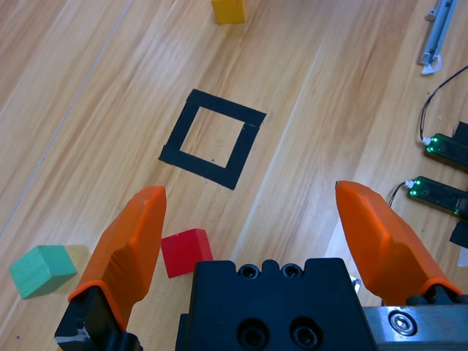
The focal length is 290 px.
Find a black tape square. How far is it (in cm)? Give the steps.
Position in the image: (227, 177)
Edge pixels: (196, 173), (227, 100)
Size in pixels = sqrt((227 - 196)^2 + (173 - 100)^2) = 79 px
Physical size: about 10.0 cm
Distance from the camera = focal length * physical size / size in pixels = 290 * 10.0 / 79 = 36.7 cm
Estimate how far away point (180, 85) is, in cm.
37.6
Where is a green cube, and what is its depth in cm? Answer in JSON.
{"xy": [46, 267], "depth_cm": 30.3}
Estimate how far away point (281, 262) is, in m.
0.309
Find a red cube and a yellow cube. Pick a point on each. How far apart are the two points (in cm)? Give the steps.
Red cube: at (187, 248), depth: about 28.7 cm
Yellow cube: at (229, 11), depth: about 36.7 cm
Offset across the image: about 28.7 cm
Depth offset = 36.7 - 28.7 = 8.0 cm
Straight-line distance = sqrt(offset across the image^2 + depth offset^2) = sqrt(28.7^2 + 8.0^2) = 29.8 cm
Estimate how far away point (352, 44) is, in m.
0.354
